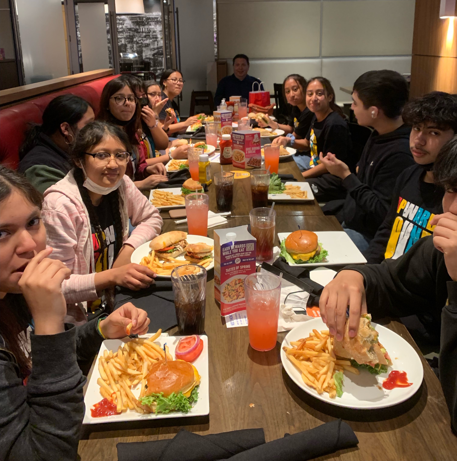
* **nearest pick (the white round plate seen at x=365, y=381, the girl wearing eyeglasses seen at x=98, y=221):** the white round plate
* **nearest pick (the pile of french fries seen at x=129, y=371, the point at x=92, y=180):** the pile of french fries seen at x=129, y=371
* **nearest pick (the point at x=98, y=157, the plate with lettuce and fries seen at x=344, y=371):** the plate with lettuce and fries seen at x=344, y=371
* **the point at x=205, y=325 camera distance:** 145.9 cm
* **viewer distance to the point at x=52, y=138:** 234.9 cm
